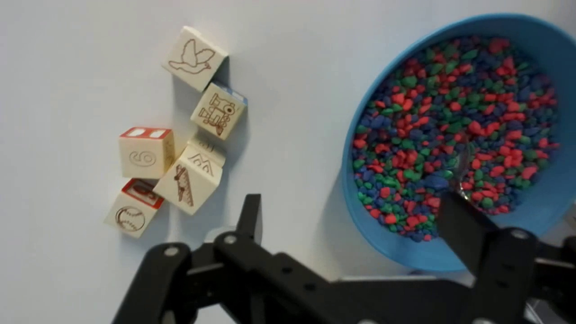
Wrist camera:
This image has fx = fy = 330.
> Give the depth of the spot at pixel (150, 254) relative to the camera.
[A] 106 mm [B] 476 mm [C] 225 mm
[A]
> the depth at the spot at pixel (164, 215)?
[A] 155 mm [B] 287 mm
[B]
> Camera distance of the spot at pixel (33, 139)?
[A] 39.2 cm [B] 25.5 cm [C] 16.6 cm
[B]
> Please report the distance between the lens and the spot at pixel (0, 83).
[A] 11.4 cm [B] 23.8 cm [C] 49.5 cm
[B]
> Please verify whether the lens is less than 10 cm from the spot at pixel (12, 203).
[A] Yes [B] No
[B]
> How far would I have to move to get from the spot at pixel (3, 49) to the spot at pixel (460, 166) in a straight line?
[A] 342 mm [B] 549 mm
[A]
